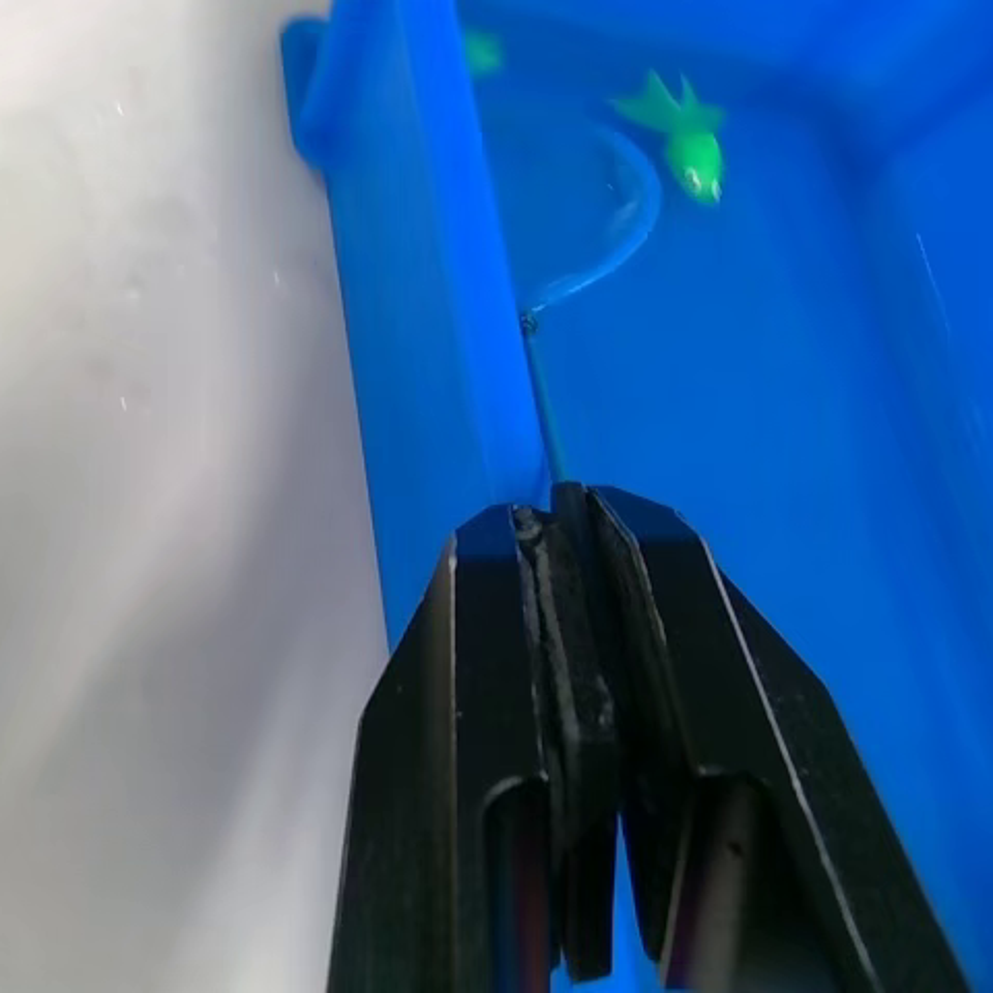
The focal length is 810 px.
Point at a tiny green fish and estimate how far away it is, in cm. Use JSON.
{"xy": [677, 127], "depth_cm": 23.3}
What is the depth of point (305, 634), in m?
0.17
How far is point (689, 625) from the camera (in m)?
0.07
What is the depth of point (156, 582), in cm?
16.3
